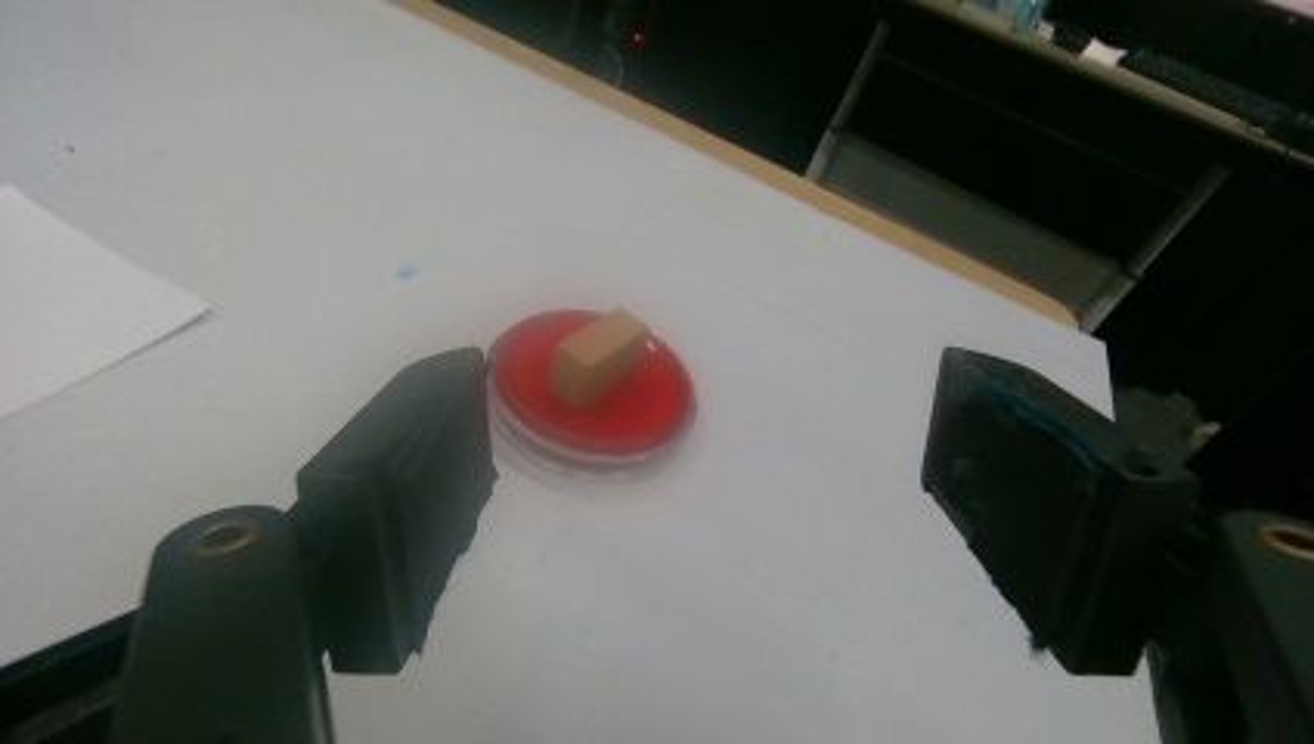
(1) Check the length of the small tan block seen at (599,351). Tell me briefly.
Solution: Measured end to end, the small tan block seen at (599,351) is approximately 39 mm.
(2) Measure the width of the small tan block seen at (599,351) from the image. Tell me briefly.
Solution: In reality, the small tan block seen at (599,351) is 23 mm wide.
